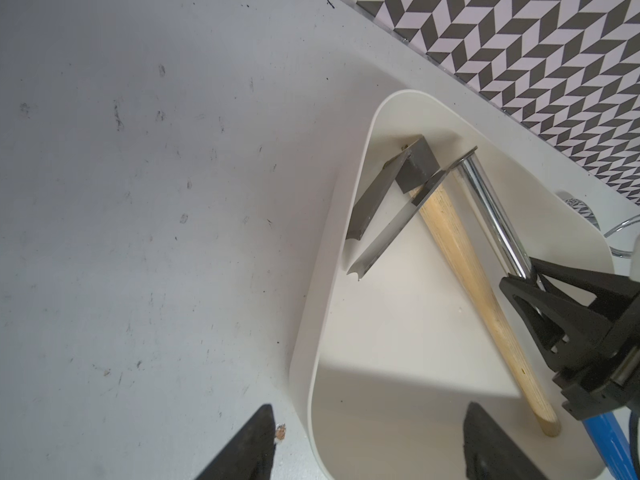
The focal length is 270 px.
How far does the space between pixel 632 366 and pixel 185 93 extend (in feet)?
1.170

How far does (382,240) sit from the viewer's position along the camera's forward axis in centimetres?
22.7

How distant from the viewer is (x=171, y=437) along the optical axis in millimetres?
187

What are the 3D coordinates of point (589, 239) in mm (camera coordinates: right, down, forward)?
(282, -1, 250)

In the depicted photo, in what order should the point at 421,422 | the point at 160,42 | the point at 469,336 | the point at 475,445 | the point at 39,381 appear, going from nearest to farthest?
1. the point at 475,445
2. the point at 39,381
3. the point at 160,42
4. the point at 421,422
5. the point at 469,336

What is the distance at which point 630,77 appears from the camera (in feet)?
1.050

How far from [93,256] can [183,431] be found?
12.3cm

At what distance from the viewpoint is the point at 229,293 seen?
21.3 cm

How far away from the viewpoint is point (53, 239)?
0.183 metres

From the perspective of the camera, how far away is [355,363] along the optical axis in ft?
0.787

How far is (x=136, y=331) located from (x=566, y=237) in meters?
0.398

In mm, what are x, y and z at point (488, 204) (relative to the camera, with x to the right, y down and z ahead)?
(151, -30, 226)

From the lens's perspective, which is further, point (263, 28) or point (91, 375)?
point (263, 28)

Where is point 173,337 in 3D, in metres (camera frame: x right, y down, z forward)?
(-0.100, 0.064, 0.196)

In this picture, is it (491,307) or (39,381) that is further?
(491,307)

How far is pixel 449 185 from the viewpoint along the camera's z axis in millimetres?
254

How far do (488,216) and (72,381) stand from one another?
320 millimetres

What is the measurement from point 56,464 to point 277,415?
0.126m

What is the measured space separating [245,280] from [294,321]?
5.1 centimetres

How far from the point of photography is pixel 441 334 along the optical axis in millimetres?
280

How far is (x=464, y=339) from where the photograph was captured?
0.290 metres

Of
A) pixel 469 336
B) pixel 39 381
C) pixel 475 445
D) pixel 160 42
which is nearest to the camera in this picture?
pixel 475 445

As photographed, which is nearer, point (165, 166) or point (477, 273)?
point (165, 166)
